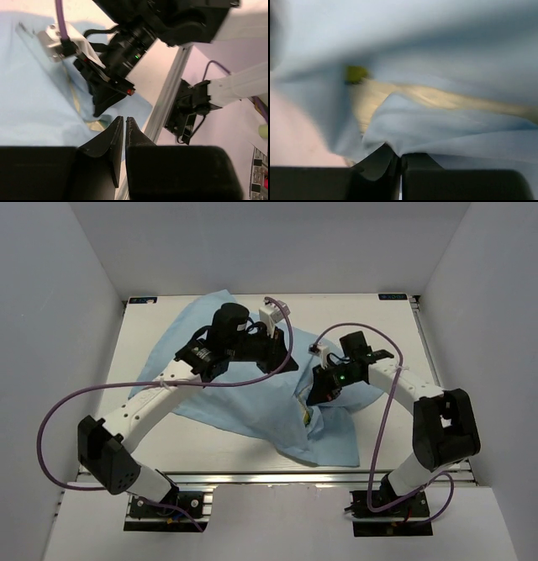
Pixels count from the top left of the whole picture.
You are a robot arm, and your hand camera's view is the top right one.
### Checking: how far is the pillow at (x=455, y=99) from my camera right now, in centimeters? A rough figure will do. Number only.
17

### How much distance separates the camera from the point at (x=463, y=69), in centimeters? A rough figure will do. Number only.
17

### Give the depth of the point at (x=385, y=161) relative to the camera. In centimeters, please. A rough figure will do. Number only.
8

